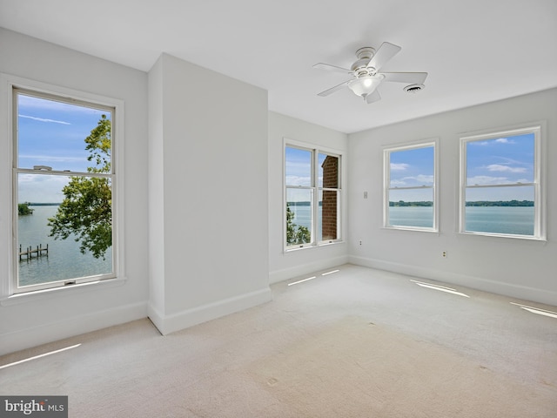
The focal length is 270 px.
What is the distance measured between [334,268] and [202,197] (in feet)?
11.0

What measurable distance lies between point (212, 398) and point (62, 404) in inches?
38.9

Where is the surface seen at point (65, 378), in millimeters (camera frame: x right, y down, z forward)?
(-1606, 1278, 2049)

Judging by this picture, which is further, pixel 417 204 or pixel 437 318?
pixel 417 204

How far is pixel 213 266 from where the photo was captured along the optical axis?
122 inches

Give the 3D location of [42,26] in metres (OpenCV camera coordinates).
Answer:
(-2.01, -1.55, 2.31)

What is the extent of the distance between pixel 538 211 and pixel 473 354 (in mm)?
2574

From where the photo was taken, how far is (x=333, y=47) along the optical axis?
2.60 metres

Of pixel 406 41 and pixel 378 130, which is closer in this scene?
pixel 406 41

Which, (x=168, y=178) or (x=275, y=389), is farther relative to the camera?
(x=168, y=178)

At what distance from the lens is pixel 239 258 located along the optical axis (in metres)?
3.37

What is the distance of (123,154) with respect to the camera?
296 centimetres

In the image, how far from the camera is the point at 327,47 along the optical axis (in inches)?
103

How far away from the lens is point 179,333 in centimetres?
276

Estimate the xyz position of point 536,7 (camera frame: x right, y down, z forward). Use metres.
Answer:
(1.95, -1.52, 2.05)

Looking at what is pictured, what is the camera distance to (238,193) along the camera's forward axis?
3340 millimetres

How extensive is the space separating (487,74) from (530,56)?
0.40 meters

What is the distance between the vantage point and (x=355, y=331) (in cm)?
281

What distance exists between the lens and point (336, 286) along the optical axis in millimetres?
4273

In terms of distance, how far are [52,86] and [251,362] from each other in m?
3.11

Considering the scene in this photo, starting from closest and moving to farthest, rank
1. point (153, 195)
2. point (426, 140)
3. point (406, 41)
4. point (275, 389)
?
point (275, 389) → point (406, 41) → point (153, 195) → point (426, 140)

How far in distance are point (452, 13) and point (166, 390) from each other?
3.57 metres

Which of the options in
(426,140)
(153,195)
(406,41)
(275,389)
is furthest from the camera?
(426,140)
